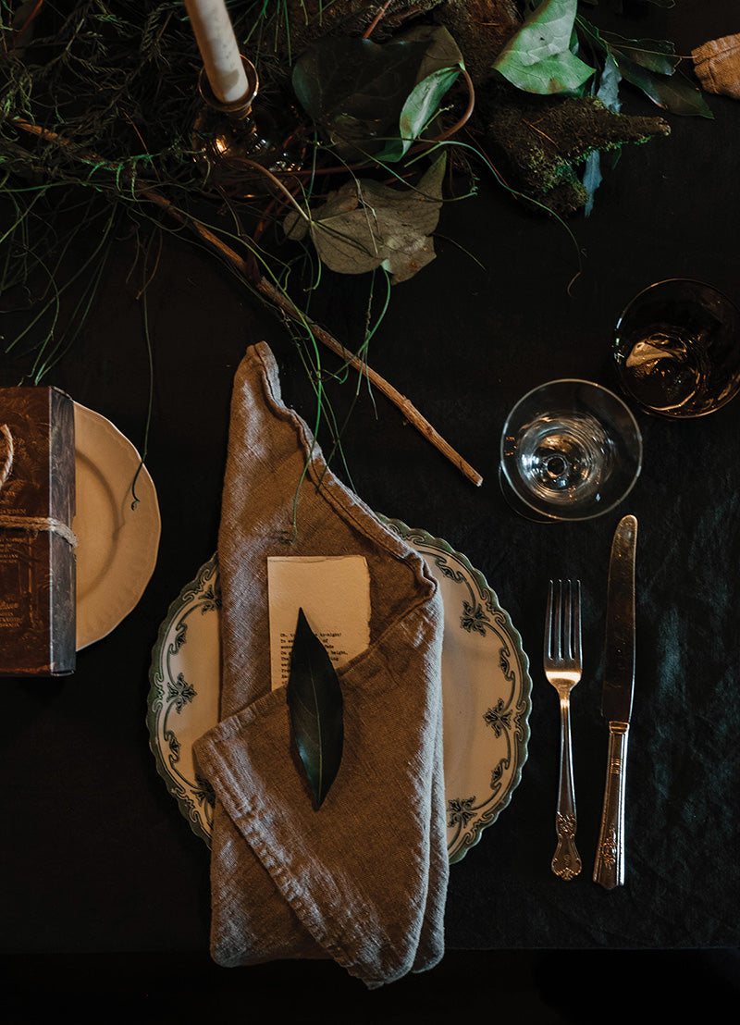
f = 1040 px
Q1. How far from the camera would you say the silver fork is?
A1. The picture puts the silver fork at a depth of 67.1 cm.

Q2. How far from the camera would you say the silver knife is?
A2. The picture puts the silver knife at a depth of 67.2 cm.

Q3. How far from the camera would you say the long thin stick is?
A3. The picture puts the long thin stick at a depth of 68.5 cm.

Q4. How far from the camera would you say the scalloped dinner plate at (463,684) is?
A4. The picture puts the scalloped dinner plate at (463,684) at a depth of 66.6 cm.

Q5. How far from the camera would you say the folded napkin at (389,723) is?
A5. The picture puts the folded napkin at (389,723) at a depth of 64.0 cm.

